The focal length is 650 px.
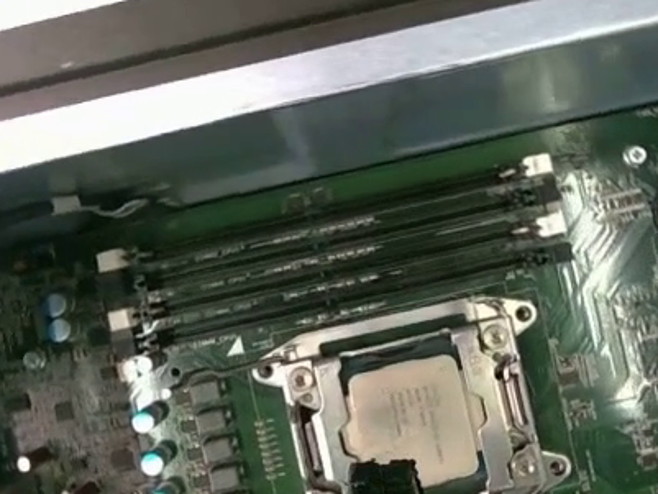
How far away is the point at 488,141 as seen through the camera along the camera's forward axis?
23.0 centimetres

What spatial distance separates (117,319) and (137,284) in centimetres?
1.4

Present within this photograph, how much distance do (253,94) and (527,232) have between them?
161 mm

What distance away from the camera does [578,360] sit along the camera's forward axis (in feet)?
0.76

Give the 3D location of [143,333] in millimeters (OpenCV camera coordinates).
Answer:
(-64, 30, 225)

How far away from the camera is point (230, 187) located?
0.23 metres

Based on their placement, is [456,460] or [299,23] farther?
[456,460]

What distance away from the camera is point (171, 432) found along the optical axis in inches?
9.25

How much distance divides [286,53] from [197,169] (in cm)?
10.8

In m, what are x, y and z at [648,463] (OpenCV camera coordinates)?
(0.113, 0.077, 0.228)

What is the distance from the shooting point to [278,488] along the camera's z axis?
233 millimetres

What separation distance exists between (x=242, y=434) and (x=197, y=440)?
0.052 ft

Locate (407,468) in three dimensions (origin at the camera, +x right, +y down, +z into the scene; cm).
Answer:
(1.7, 4.9, 14.4)

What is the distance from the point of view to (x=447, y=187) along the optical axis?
0.756 feet

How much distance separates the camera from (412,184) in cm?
23.2

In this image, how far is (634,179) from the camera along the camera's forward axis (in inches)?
9.09

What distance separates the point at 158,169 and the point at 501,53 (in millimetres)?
117

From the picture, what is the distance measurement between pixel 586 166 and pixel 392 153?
7.1 centimetres

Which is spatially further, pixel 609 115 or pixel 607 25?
pixel 609 115

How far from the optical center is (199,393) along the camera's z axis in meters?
0.23
